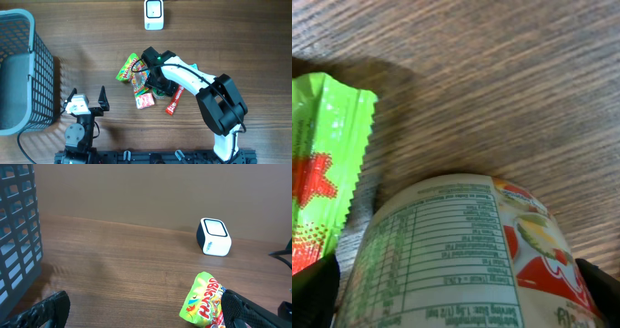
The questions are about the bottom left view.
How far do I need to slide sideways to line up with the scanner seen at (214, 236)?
218 mm right
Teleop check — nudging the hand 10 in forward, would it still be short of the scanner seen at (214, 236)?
yes
